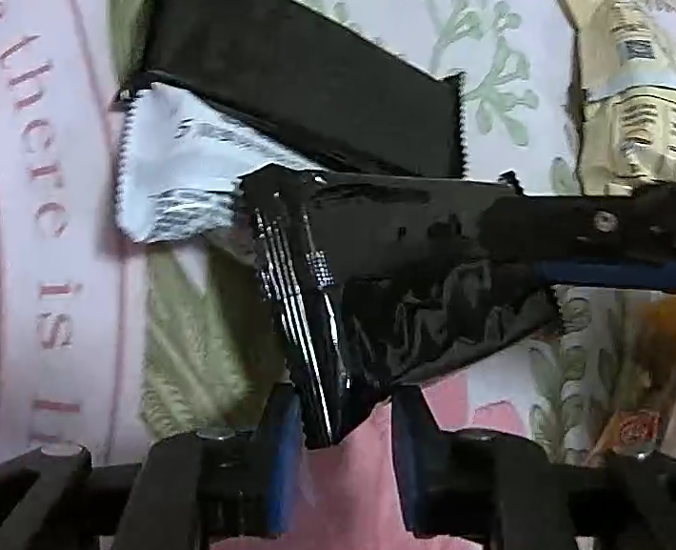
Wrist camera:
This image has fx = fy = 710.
3D dist the large cream noodle bag at pixel [646, 96] to the glossy black snack packet at pixel [407, 306]:
17.5 cm
shallower of the large cream noodle bag at pixel [646, 96] and the white wrapper at pixel [179, 192]:
the white wrapper
estimated depth of the glossy black snack packet at pixel [407, 306]:
16.9 cm
pixel [472, 417] observed depth:
22.1 cm
pixel [438, 335] z-depth:
17.4 cm
depth reading for pixel [566, 308]:
25.9 cm
spatial distance pixel [98, 206] to the white wrapper at pixel [179, 192]:
2.9 cm
pixel [98, 206] depth value:
17.6 cm
